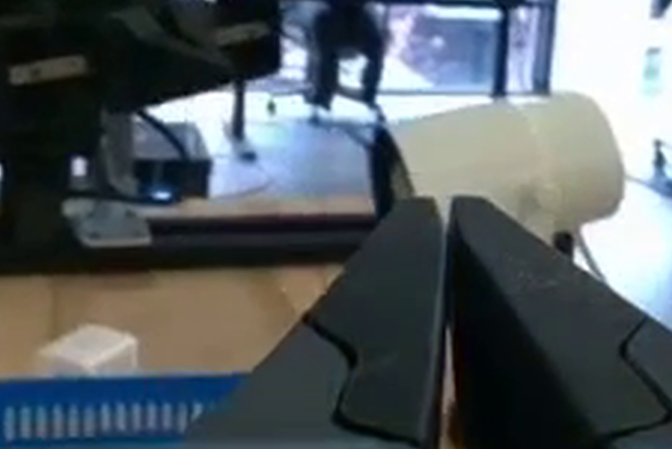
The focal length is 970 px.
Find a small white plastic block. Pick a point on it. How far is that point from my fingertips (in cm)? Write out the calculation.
Where the fingertips would meet: pixel (463, 248), depth ~ 10.9 cm
Small white plastic block: pixel (93, 349), depth ~ 54.4 cm
Forward = object depth - fingertip depth = 54.4 - 10.9 = 43.5 cm
Right of the fingertips ~ -16.5 cm
Down from the fingertips ~ 13.1 cm
Distance = sqrt(forward**2 + right**2 + down**2) = sqrt(43.5**2 + (-16.5)**2 + 13.1**2) = 48.3 cm
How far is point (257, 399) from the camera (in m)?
0.064
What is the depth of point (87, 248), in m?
0.720
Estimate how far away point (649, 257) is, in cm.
328.5
